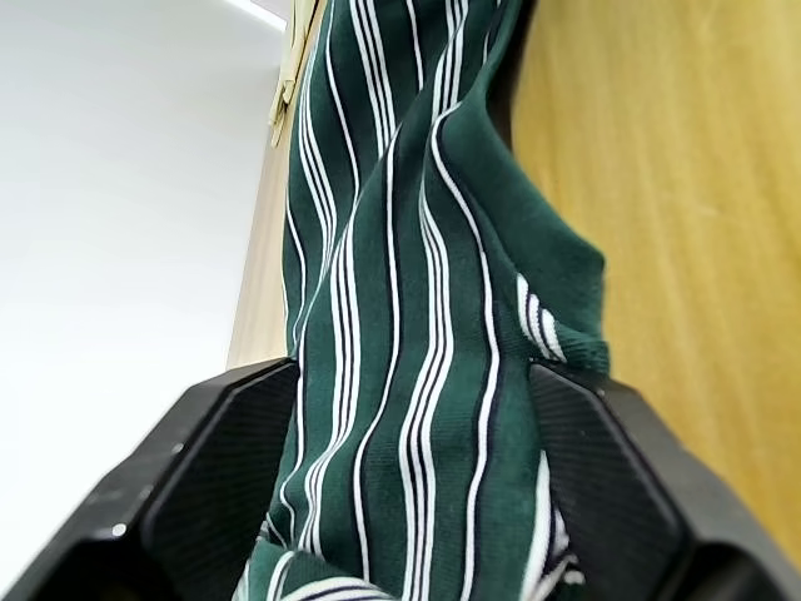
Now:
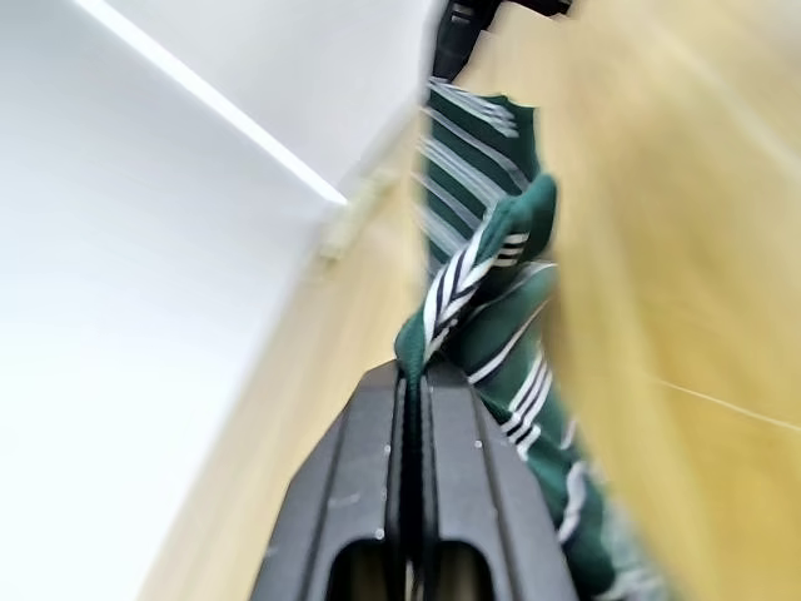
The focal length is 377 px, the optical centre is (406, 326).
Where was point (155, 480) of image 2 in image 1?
[153, 407]
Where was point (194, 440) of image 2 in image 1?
[180, 360]
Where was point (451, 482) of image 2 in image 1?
moved
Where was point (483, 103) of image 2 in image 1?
moved
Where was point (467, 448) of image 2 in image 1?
moved
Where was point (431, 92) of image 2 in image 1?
moved
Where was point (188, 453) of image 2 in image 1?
[179, 374]
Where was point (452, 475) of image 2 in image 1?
moved
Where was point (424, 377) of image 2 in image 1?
on the gripper
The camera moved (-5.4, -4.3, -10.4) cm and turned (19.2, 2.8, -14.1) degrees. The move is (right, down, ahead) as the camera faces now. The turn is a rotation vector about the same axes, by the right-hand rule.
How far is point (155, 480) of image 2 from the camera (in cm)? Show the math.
Same point in image 1: (153, 407)
Lens distortion: small
Without the rotation = (153, 407) rotated by (-19.2, -2.8, 14.1) degrees = (64, 478)
Parallax in x = 64 − 155 = -91 px
Pixels from centre = 64 − 406 = -342 px
Depth = (focal length × move right − pixels from centre × move ahead) ÷ parallax = (377 × (-5.4) − (-342) × (-10.4)) ÷ (-91) = (-2035.8 − 3556.8) ÷ (-91) = -5592.6 ÷ (-91) = 61.5 cm
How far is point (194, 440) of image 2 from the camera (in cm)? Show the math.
Same point in image 1: (180, 360)
Lens distortion: small
Without the rotation = (180, 360) rotated by (-19.2, -2.8, 14.1) degrees = (120, 431)
Parallax in x = 120 − 194 = -74 px
Pixels from centre = 120 − 406 = -286 px
Depth = (focal length × move right − pixels from centre × move ahead) ÷ parallax = (377 × (-5.4) − (-286) × (-10.4)) ÷ (-74) = (-2035.8 − 2974.4) ÷ (-74) = -5010.2 ÷ (-74) = 67.7 cm
